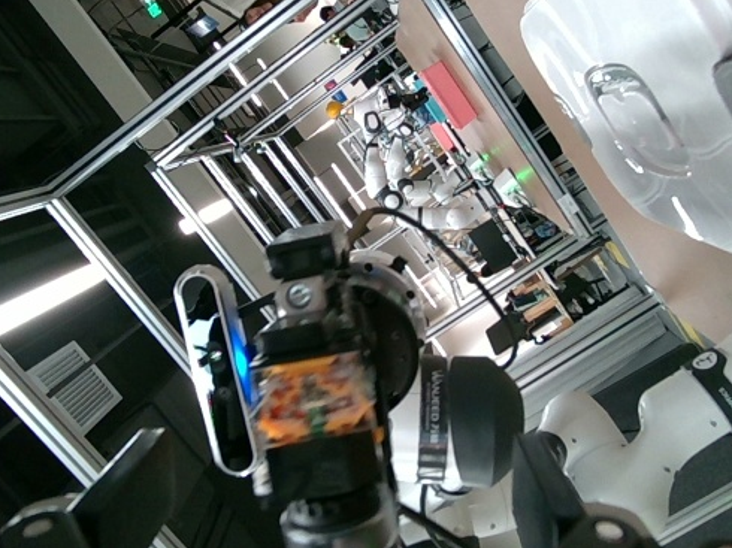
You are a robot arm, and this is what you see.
Robot, how far forward along the approach axis is the switch at (306,405) from your fingertips in centimetres? Just the number.

11

How far to the left or right of where the gripper is pointing is the switch at (306,405) in centimetres? Just the number. Use signs: + is right.

-3

